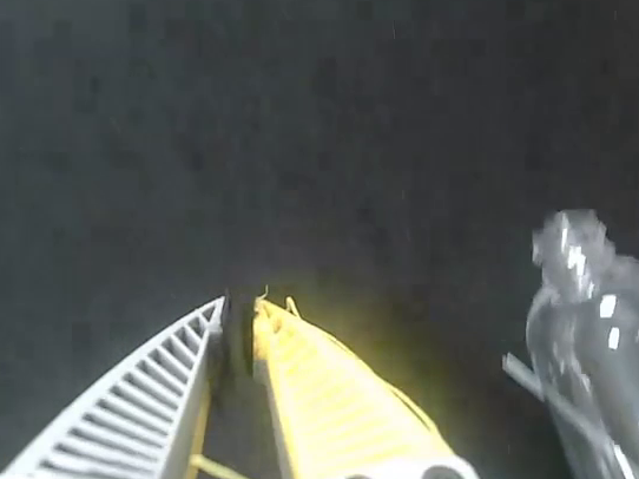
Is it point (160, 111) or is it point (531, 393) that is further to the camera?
point (160, 111)

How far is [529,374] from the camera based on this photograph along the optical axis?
0.584 feet

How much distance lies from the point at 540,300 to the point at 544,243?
0.074ft

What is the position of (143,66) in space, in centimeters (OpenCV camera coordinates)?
(-8.9, -8.7, 26.6)

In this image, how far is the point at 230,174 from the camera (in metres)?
0.231

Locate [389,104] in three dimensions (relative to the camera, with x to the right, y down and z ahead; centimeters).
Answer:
(3.1, -5.9, 23.7)

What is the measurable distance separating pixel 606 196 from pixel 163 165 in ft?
0.588

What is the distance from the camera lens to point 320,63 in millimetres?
253

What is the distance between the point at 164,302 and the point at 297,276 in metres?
0.054

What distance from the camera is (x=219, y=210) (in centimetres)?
22.4

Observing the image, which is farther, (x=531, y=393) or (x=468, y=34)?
(x=468, y=34)

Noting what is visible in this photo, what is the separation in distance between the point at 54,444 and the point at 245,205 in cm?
14.8

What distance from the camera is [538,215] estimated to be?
0.667 ft

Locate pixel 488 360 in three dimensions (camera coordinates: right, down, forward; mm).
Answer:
(56, 40, 182)

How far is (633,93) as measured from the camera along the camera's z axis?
0.732 ft

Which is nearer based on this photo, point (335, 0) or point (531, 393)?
point (531, 393)

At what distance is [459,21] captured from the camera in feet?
0.833

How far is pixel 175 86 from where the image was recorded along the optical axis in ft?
0.845

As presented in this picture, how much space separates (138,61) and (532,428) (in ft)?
0.778

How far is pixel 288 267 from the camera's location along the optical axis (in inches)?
8.16

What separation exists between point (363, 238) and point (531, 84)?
0.099m
